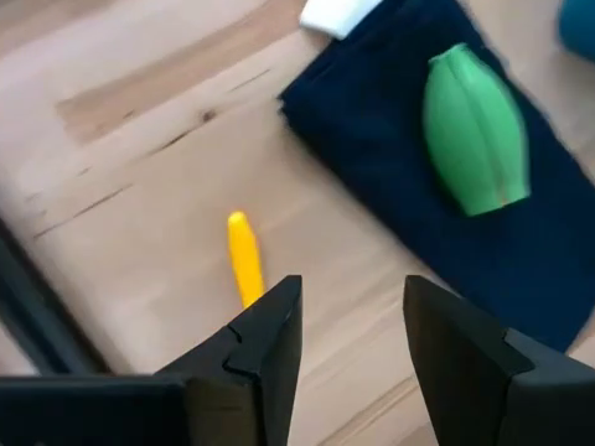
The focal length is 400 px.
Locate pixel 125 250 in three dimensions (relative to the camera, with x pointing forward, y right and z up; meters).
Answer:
(0.223, -0.093, -0.015)

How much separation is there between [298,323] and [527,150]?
0.218 metres

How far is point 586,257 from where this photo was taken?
247 mm

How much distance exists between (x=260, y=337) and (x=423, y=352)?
41 mm

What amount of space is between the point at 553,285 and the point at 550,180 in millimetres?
67

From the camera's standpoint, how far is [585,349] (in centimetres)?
26.1

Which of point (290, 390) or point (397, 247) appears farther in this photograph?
point (397, 247)

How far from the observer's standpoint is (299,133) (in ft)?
0.748

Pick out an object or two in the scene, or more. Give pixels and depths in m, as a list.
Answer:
- dark blue cloth (569,248): 0.245 m

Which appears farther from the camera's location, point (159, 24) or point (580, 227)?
point (580, 227)

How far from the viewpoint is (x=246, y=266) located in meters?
0.226

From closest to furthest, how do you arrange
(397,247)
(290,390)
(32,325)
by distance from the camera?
(290,390), (32,325), (397,247)

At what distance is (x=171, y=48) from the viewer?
223mm

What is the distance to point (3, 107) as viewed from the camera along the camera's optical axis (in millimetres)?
213

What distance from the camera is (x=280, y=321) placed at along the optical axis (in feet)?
0.252

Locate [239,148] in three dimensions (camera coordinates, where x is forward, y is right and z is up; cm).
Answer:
(22.9, -3.2, 4.2)

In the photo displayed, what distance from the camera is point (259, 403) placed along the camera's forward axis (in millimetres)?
60

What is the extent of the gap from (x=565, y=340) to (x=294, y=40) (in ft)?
0.818
